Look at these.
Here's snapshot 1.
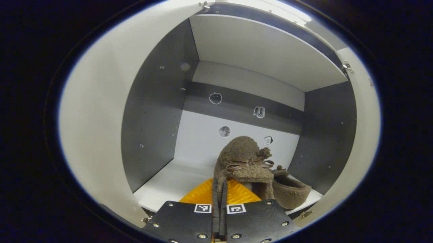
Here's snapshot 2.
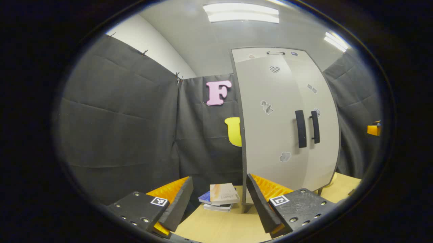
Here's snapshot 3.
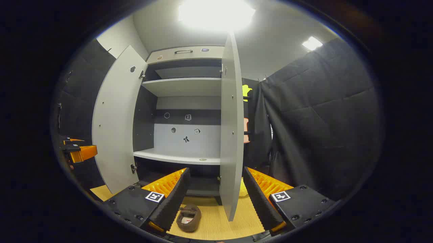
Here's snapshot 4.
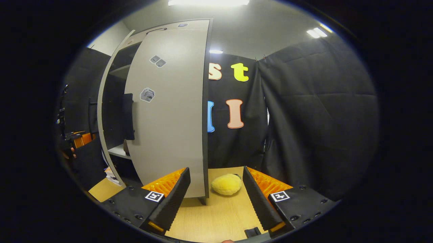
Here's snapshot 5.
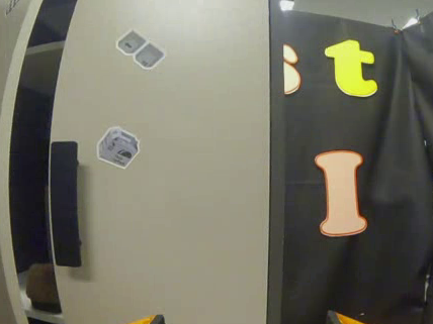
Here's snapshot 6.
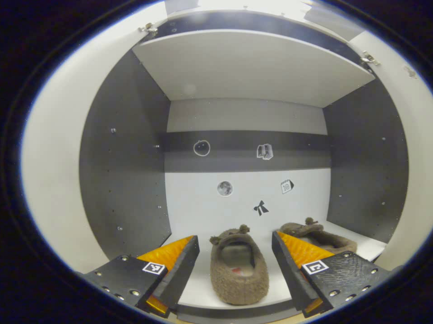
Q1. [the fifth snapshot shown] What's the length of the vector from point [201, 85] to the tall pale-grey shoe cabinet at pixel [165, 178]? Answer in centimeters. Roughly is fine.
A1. approximately 12cm

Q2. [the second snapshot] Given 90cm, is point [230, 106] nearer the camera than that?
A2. no

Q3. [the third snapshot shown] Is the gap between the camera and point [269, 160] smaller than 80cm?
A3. no

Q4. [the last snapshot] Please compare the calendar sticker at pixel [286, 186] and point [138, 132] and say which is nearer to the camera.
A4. point [138, 132]

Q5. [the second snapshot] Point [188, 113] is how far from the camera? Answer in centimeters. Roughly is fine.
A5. approximately 119cm

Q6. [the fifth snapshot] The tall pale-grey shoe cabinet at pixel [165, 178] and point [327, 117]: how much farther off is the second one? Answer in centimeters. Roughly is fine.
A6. approximately 72cm

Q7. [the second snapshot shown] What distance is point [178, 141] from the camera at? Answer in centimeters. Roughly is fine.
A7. approximately 109cm

